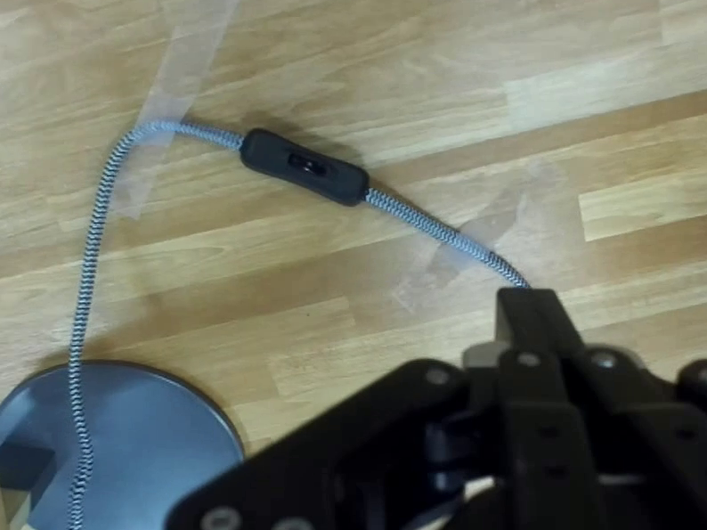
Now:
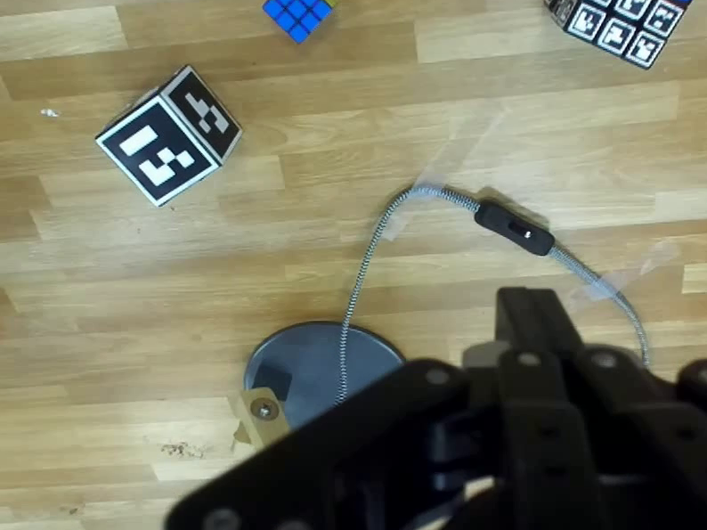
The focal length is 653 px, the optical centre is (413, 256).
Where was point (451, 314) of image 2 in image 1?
[263, 323]
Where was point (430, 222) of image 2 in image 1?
[185, 180]
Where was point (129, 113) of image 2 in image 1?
out of view
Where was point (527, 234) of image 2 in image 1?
[327, 175]
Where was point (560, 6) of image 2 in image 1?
out of view
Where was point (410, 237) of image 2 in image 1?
[162, 209]
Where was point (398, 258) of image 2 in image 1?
[155, 246]
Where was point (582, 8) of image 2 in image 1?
out of view
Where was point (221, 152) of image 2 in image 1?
out of view
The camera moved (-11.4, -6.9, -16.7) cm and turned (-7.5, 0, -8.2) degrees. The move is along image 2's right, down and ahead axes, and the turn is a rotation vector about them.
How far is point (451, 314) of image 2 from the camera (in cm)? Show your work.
Match in image 1: (263, 323)
Lens distortion: small
With the camera's turn undone = (263, 323) rotated by (7.5, 0, 8.2) degrees = (262, 216)
Shift in x = 262 - 451 = -189 px
Pixels from centre = 262 - 413 = -151 px
Depth = (focal length · move right - pixels from centre · move ahead) / shift = (653 · (-11.4) - (-151) · (-16.7)) / (-189) = (-7444.2 - 2521.7) / (-189) = -9965.9 / (-189) = 52.7 cm
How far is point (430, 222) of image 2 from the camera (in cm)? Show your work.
Match in image 1: (185, 180)
Lens distortion: small
With the camera's turn undone = (185, 180) rotated by (7.5, 0, 8.2) degrees = (198, 59)
Shift in x = 198 - 430 = -232 px
Pixels from centre = 198 - 413 = -215 px
Depth = (focal length · move right - pixels from centre · move ahead) / shift = (653 · (-11.4) - (-215) · (-16.7)) / (-232) = (-7444.2 - 3590.5) / (-232) = -11034.7 / (-232) = 47.6 cm
